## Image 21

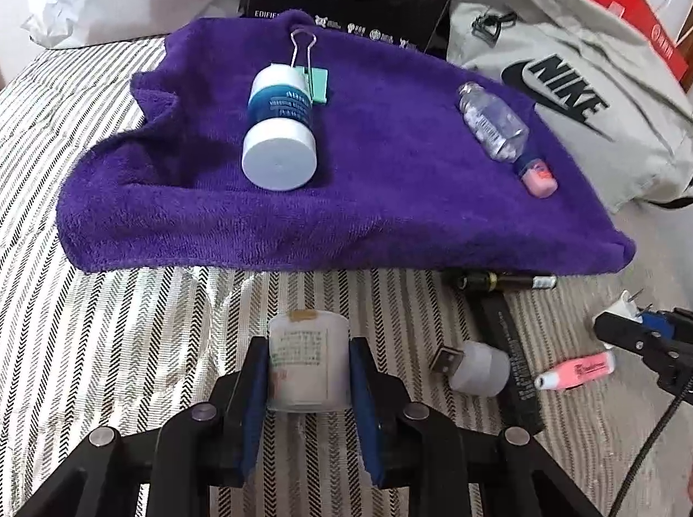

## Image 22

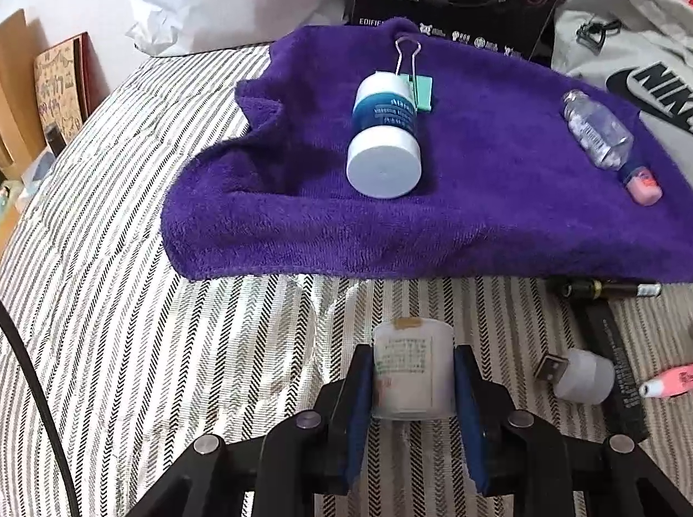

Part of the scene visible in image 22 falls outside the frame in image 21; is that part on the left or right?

left

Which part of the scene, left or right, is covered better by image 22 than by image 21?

left

